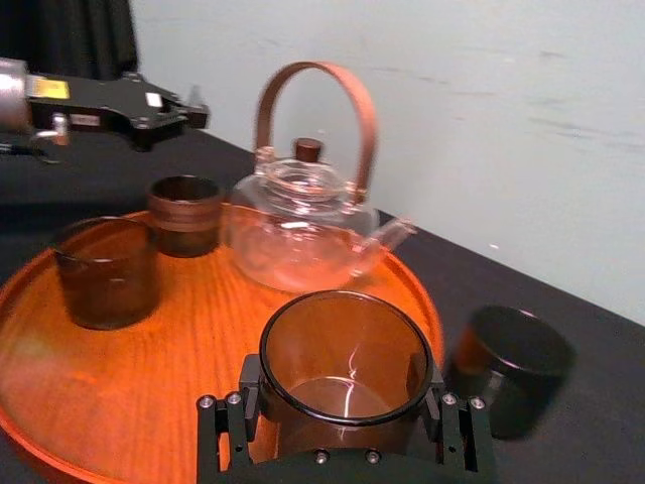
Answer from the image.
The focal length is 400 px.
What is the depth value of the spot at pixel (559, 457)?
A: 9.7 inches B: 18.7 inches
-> A
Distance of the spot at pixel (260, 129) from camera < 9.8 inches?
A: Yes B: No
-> B
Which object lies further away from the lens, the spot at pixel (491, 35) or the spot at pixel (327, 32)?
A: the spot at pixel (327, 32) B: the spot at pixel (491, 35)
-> A
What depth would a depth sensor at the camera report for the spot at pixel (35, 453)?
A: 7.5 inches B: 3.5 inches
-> A
